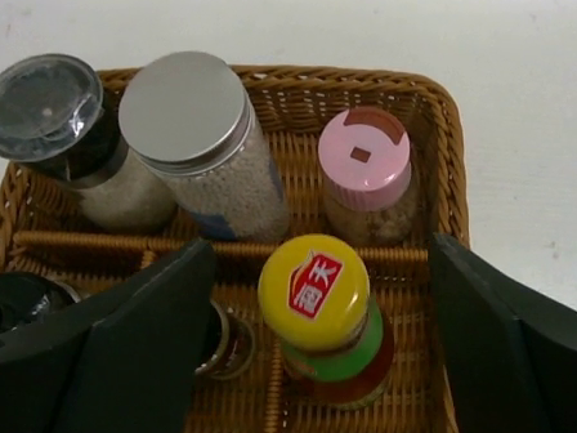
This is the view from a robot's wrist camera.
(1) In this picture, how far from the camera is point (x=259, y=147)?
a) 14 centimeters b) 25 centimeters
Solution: b) 25 centimeters
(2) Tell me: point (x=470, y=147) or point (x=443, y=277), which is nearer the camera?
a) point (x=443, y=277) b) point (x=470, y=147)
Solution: a) point (x=443, y=277)
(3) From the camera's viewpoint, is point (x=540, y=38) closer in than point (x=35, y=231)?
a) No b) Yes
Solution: a) No
